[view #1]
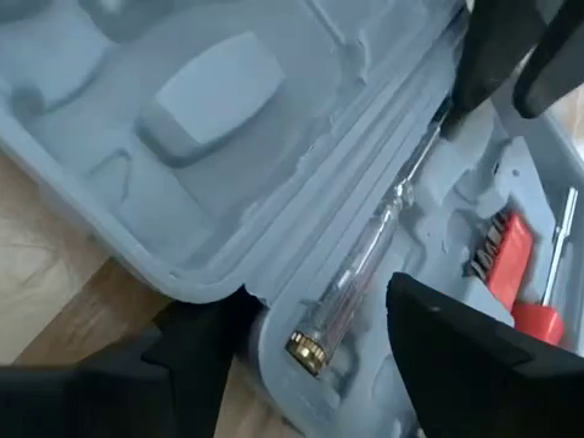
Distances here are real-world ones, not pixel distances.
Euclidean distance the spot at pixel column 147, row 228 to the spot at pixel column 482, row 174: 13.4 cm.
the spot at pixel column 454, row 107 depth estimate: 15.2 cm.
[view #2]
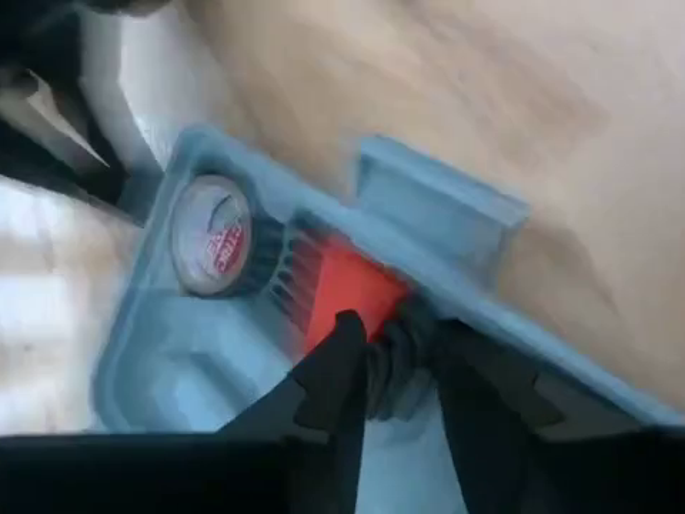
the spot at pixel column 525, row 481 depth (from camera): 6.1 cm.
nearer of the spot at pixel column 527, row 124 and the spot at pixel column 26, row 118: The spot at pixel column 527, row 124.
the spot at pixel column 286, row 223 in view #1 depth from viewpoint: 9.6 cm.
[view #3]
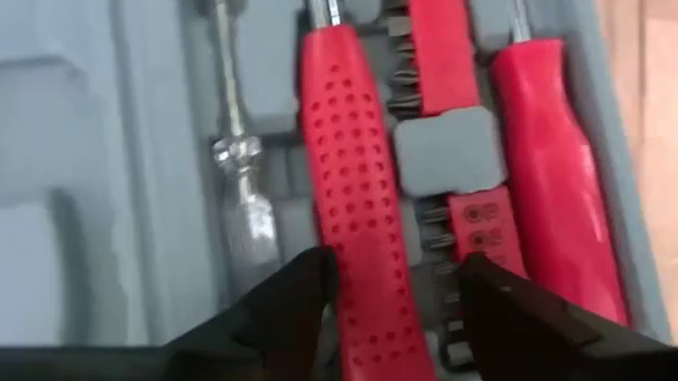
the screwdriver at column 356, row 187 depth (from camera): 10.6 cm.
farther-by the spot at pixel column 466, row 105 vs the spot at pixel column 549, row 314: 4.6 cm.
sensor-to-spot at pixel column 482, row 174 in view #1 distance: 16.3 cm.
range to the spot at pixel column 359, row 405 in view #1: 11.0 cm.
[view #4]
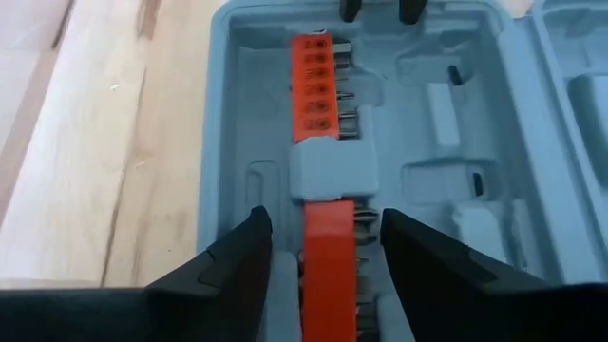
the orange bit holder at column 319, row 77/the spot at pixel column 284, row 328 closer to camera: The spot at pixel column 284, row 328.
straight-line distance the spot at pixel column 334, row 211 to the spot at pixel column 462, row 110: 7.0 cm.
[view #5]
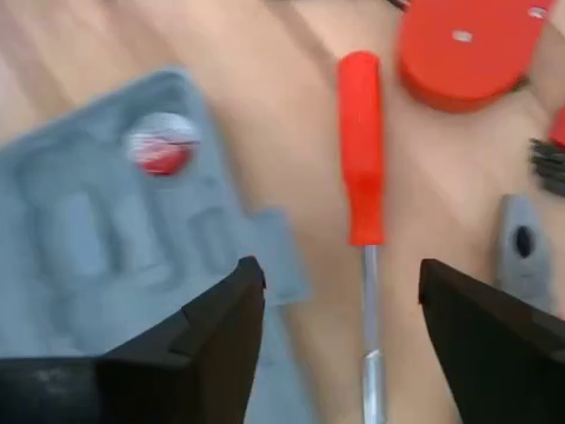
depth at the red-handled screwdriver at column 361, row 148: 16.9 cm.
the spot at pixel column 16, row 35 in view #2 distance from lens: 13.9 cm.
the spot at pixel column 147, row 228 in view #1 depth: 9.1 cm.
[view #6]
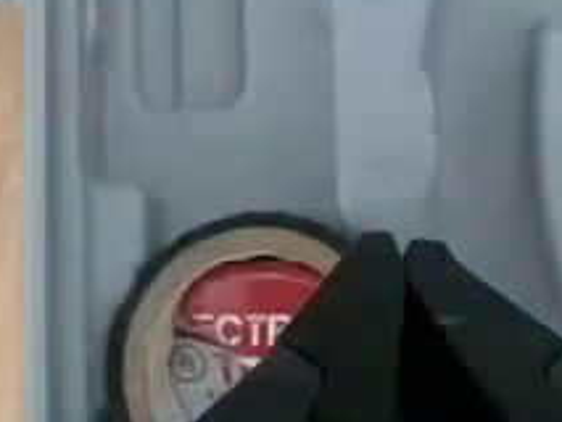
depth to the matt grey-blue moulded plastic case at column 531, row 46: 13.9 cm.
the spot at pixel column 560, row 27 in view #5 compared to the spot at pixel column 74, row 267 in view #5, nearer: The spot at pixel column 560, row 27 in view #5.
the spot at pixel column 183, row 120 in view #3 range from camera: 11.1 cm.
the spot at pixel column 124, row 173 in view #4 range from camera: 13.0 cm.
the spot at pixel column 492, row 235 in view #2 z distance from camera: 10.3 cm.
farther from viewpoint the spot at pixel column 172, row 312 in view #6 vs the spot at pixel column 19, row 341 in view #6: The spot at pixel column 19, row 341 in view #6.
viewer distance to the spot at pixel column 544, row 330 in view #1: 14.2 cm.
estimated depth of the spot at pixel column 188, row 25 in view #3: 11.6 cm.
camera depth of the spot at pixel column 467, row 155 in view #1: 15.3 cm.
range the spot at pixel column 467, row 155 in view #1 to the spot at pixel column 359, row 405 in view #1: 10.1 cm.
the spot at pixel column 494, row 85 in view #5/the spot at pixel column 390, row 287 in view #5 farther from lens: The spot at pixel column 390, row 287 in view #5.
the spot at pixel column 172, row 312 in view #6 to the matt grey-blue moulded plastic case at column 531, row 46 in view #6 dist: 7.2 cm.
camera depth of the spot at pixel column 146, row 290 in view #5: 20.0 cm.
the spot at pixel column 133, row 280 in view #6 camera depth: 12.9 cm.
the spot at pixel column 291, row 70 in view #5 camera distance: 19.9 cm.
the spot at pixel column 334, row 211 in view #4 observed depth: 10.0 cm.
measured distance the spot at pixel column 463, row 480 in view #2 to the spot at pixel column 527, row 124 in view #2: 8.6 cm.
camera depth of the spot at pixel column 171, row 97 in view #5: 20.9 cm.
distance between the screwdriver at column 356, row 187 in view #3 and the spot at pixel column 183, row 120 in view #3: 5.1 cm.
